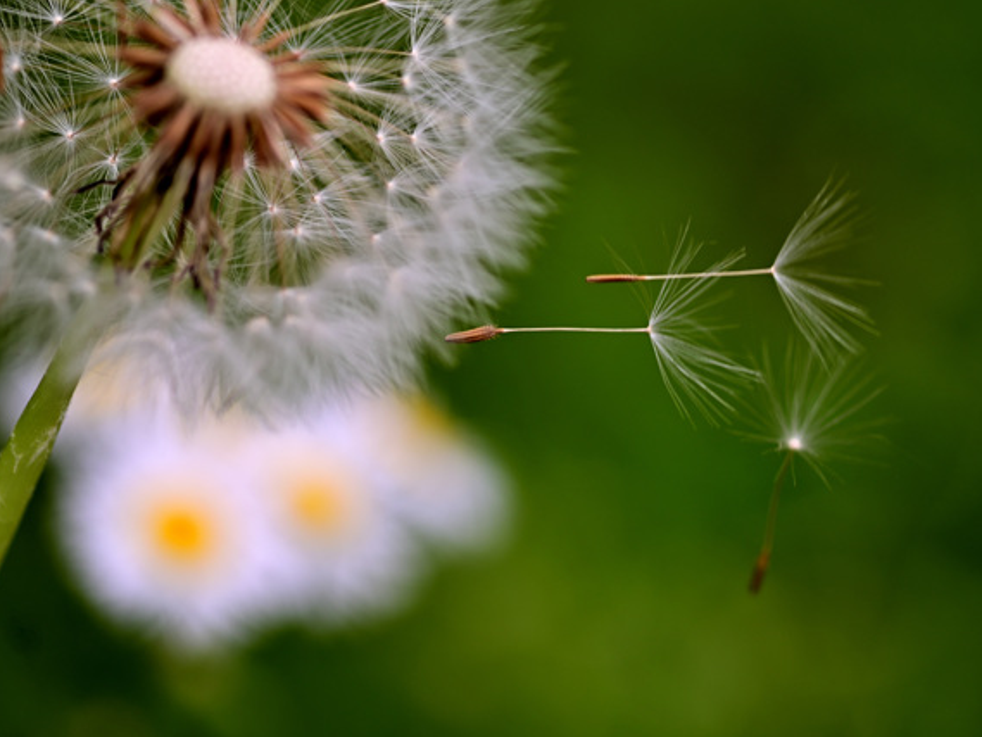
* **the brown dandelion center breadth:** 0.009 metres
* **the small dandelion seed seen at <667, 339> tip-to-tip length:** 0.019 metres
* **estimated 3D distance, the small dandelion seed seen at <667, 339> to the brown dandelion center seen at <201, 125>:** 0.036 metres
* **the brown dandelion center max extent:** 0.014 metres
